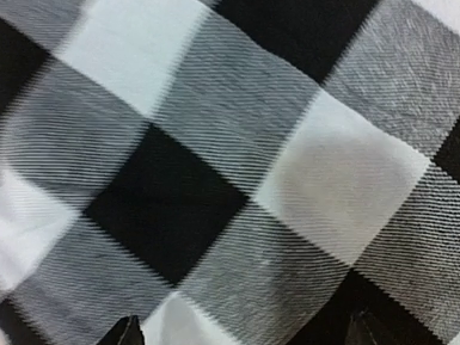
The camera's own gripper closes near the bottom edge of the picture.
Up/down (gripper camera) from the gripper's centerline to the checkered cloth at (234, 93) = up
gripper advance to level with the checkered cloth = 4.8 cm
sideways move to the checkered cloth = 0.3 cm to the left
